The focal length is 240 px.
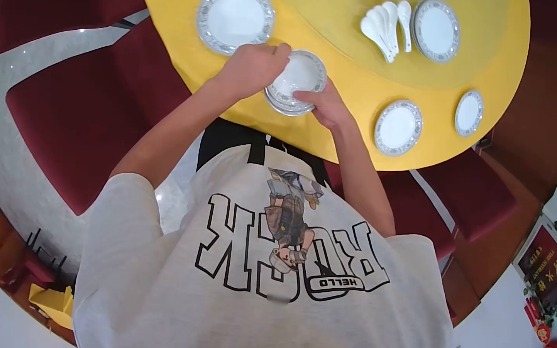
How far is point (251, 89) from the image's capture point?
13.85 inches

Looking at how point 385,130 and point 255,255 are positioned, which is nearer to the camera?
point 255,255

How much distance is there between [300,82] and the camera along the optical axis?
418 millimetres

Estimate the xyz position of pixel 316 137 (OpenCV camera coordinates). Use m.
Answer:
(0.101, -0.096, 0.629)

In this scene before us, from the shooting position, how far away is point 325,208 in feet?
1.147

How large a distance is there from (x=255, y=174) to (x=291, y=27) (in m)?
0.379

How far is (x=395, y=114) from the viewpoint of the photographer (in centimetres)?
60.1

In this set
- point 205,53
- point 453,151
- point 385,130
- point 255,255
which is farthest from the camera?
point 453,151

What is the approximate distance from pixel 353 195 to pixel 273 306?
279mm

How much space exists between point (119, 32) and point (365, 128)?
144.9cm

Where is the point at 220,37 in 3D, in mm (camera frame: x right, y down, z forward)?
(-126, -305, 457)

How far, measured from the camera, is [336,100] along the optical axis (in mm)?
428

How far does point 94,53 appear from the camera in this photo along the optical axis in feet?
2.151

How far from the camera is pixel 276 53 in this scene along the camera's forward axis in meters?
0.334

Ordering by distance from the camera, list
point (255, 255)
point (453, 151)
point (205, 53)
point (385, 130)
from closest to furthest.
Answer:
point (255, 255), point (205, 53), point (385, 130), point (453, 151)

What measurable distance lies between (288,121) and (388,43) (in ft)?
1.086

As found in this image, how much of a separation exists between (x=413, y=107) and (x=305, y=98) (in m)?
0.385

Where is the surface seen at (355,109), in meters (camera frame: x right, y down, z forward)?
(0.210, -0.172, 0.602)

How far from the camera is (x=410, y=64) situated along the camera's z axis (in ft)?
1.793

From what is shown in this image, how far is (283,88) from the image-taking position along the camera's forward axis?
1.382ft

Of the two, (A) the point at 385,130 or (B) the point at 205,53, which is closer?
(B) the point at 205,53

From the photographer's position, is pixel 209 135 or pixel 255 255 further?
pixel 209 135

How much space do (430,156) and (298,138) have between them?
490 mm
